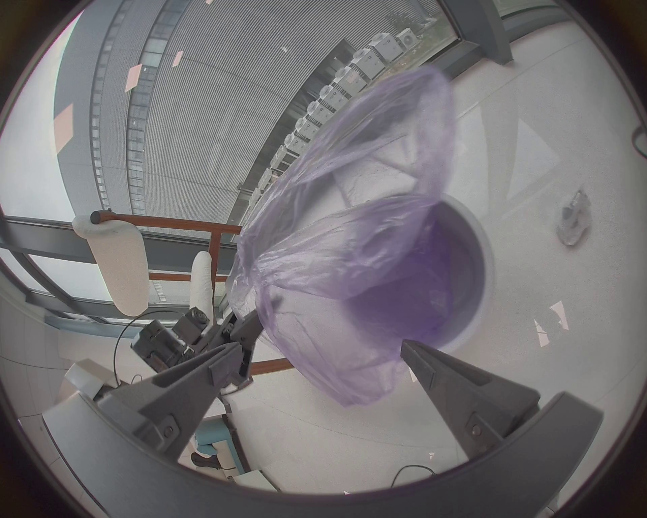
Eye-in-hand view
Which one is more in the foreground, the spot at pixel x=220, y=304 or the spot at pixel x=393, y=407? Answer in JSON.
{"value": "spot at pixel x=393, y=407"}
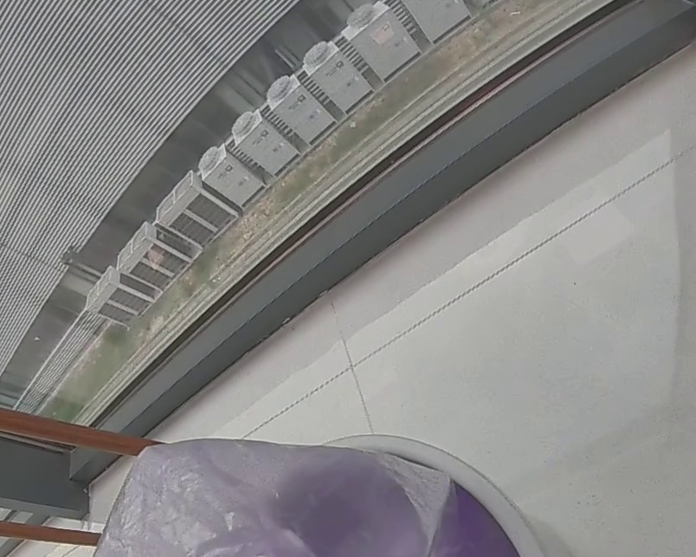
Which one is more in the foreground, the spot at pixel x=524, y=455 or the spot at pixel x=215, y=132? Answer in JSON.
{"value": "spot at pixel x=524, y=455"}
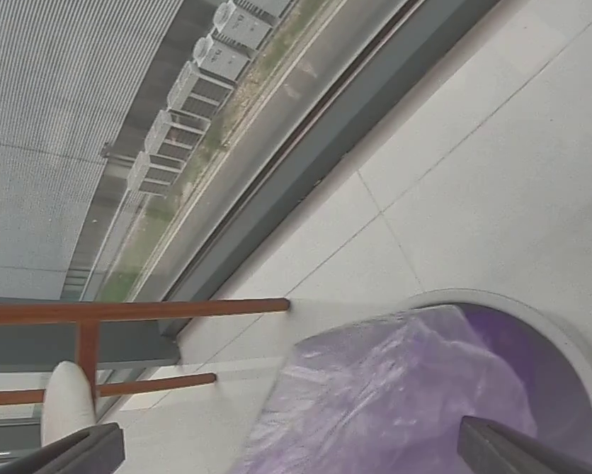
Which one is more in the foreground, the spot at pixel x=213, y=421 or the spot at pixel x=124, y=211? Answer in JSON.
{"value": "spot at pixel x=124, y=211"}
